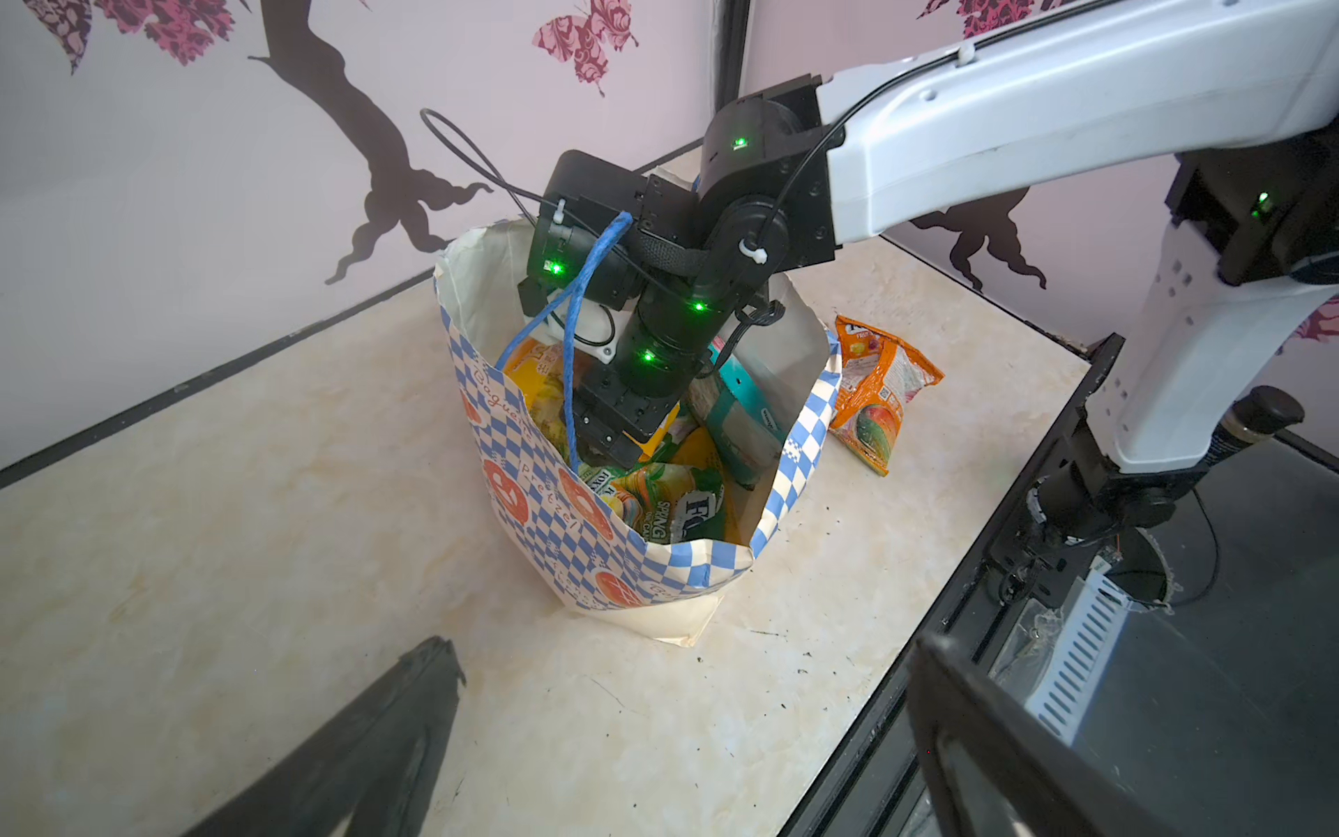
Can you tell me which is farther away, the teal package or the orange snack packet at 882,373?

The orange snack packet is deeper.

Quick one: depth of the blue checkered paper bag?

That's 29.0 cm.

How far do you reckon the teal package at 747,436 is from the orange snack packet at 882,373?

The distance is about 19.0 cm.

